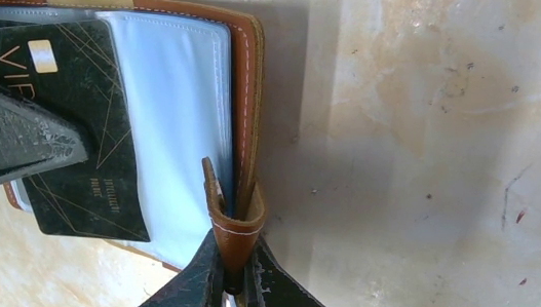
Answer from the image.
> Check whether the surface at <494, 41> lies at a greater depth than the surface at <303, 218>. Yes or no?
no
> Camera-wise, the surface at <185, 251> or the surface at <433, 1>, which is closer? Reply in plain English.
Closer: the surface at <433, 1>
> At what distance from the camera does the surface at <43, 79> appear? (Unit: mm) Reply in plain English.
Its depth is about 155 millimeters.
